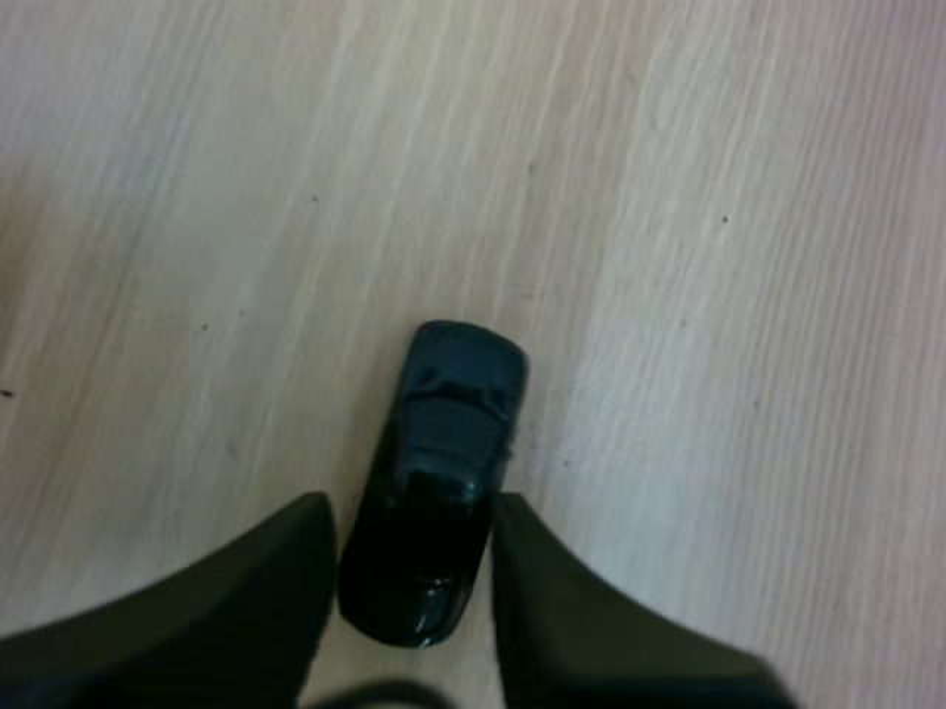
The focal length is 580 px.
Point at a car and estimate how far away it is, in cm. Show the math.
Pixel: (445, 439)
Opposite edges: (385, 641), (484, 330)
Span in the image = √((484 − 385)² + (641 − 330)²) = 326 px
Real span ≈ 6.8 cm
Distance from the camera = focal length × real span / span in the image = 580 × 6.8 / 326 = 12.1 cm
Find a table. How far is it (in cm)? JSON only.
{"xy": [708, 222], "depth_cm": 14.7}
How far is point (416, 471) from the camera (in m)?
0.11
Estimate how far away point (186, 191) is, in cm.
13.2
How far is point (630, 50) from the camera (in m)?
0.15
